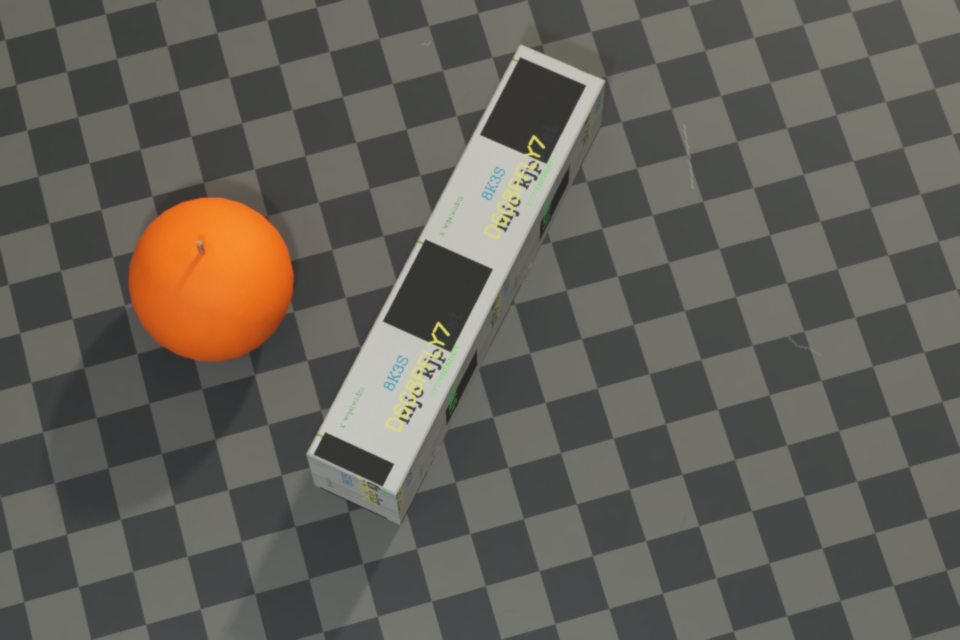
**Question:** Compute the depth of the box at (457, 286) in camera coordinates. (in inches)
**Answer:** About 35.2 inches

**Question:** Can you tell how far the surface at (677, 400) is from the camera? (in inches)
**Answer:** About 36.5 inches

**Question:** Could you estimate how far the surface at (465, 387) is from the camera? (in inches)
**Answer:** About 36.1 inches

